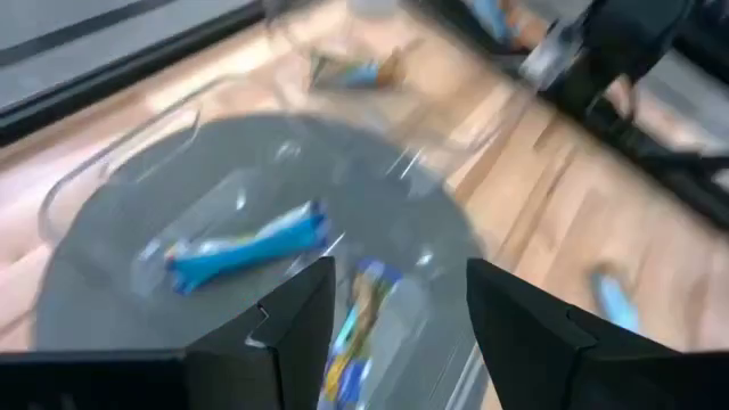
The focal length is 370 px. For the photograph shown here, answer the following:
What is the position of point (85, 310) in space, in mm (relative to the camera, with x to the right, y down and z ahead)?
(-208, 75, 269)

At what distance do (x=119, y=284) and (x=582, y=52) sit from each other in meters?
0.569

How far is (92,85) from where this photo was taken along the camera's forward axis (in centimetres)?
34.4

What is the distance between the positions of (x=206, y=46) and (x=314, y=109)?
14.5cm

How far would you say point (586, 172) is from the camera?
48.0 centimetres

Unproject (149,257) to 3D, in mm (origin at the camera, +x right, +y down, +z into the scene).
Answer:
(-177, 40, 297)

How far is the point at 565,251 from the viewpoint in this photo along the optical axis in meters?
0.409

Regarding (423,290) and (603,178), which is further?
(603,178)

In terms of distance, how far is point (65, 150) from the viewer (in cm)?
32.3

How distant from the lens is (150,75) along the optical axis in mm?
381

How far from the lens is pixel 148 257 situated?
0.297m

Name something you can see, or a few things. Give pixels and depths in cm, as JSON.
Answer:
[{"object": "light-blue bar", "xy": [246, 246], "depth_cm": 28.9}]

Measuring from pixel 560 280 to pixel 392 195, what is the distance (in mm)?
201

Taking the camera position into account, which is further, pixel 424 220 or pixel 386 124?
pixel 386 124

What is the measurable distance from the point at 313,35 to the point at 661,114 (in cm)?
54.7

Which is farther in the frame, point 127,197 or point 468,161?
point 468,161

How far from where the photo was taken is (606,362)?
2.07 inches

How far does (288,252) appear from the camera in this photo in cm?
31.4
